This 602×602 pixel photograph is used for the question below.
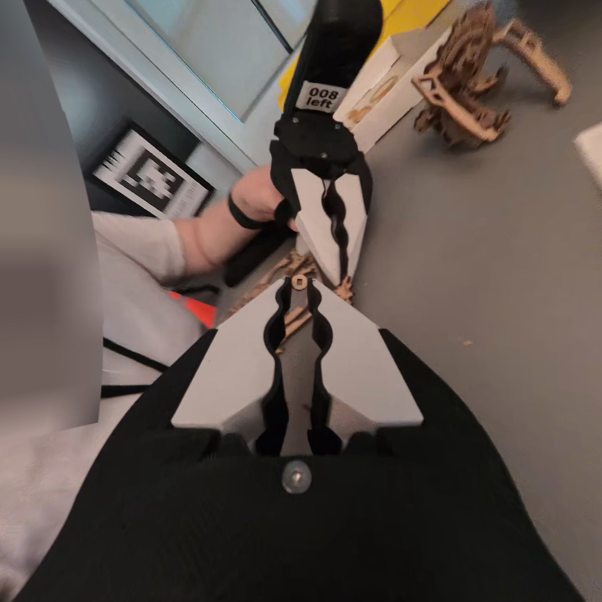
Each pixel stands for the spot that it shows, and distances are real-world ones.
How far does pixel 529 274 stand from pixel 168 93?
2.939 meters

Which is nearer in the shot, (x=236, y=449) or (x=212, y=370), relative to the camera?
(x=236, y=449)

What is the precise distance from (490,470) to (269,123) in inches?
117.93

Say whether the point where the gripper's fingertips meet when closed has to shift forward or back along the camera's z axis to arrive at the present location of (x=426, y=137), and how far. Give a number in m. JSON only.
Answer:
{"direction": "forward", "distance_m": 0.100}

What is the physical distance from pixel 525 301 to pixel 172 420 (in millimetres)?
162

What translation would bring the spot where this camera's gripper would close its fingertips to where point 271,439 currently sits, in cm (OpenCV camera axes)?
(-2.0, 11.8, 3.8)

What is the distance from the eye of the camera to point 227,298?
1.397 feet

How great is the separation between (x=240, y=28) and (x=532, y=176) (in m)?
2.885

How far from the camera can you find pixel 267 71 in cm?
221.5

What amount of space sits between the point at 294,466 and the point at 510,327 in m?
0.132

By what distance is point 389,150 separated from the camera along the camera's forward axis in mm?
291

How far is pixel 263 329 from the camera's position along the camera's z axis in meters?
0.095

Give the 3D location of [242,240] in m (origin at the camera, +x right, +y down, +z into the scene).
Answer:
(-0.096, -0.098, 0.411)

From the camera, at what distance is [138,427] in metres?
0.063

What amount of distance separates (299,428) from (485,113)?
0.273 metres

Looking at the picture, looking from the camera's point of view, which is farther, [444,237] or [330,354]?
[444,237]

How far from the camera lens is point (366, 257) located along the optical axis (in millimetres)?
229

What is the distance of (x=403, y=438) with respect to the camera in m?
0.060

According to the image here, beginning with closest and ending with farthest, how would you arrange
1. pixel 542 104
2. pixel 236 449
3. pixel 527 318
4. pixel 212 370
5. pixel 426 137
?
pixel 236 449, pixel 212 370, pixel 527 318, pixel 542 104, pixel 426 137

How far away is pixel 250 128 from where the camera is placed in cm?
246.0

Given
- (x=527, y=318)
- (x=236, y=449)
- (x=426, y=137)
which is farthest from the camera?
(x=426, y=137)

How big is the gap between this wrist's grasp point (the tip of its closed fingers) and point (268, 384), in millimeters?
88

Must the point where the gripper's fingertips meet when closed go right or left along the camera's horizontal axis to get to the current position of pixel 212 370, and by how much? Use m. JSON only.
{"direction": "left", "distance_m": 0.026}

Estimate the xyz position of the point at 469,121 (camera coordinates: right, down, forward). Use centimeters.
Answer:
(11.6, -12.3, 17.3)

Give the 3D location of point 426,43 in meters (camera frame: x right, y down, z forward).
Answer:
(0.151, -0.309, 0.302)

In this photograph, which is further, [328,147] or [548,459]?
[328,147]

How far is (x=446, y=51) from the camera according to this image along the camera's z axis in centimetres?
17.9
